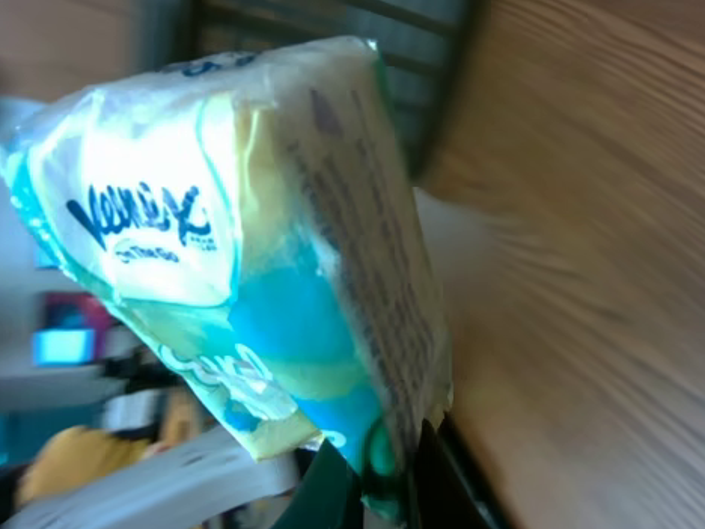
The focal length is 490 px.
Give me the depth of the surface at (x=338, y=23). Use inches. Leave out the unit. Answer: 15
What depth would a depth sensor at the camera report for the surface at (x=612, y=297) (inches)? Leave out the unit. Answer: 13
Do you think the surface at (x=472, y=345) or the surface at (x=523, y=421) is closer to the camera? Answer: surface at (x=523, y=421)
What's the straight distance from the surface at (x=523, y=421) over to the surface at (x=338, y=23) (inches)? Leave out the unit. Answer: 14
Report the depth value at the surface at (x=681, y=181). Use inches. Leave out the unit. Answer: 11
Report the depth value at the surface at (x=109, y=446). Use inches. Leave out the unit. Answer: 16
Find the distance between the surface at (x=472, y=345) and the surface at (x=109, y=446). Use inches. Leave out the unit. Answer: 13
Distance from camera to the surface at (x=329, y=287): does it exceed 6 inches? Answer: no
